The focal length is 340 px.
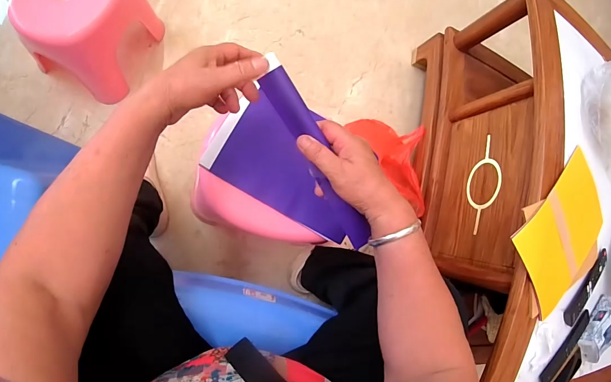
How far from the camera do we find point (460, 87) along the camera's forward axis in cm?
78.6

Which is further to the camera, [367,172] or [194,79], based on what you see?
[367,172]

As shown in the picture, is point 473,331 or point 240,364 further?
point 473,331

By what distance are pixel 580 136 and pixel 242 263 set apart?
81.6 centimetres

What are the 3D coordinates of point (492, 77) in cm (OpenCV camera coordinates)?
(51.9, -30.0, 80.5)

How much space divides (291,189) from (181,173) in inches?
15.25

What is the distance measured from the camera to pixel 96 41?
0.61 metres

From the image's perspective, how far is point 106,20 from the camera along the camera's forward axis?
1.893ft

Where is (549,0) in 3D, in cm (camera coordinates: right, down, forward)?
(50.6, -36.7, 48.1)

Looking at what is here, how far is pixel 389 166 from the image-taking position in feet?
2.74

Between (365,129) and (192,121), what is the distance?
0.45 metres

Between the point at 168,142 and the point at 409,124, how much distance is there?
68.0 centimetres

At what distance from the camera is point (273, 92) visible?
396mm

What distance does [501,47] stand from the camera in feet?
3.67

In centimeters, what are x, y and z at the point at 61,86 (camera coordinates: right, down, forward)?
(-73.6, -31.1, 81.2)

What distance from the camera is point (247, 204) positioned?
574mm

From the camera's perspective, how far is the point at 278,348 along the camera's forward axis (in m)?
0.48

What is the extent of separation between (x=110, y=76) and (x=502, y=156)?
90.8 centimetres

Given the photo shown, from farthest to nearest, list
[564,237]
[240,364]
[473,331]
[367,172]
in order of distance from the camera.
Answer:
[473,331]
[564,237]
[367,172]
[240,364]

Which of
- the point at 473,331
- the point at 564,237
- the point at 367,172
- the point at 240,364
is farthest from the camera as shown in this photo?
the point at 473,331

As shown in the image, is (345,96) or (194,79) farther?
(345,96)

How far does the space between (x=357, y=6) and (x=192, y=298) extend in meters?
0.93

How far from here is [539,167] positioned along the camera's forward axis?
1.499 ft
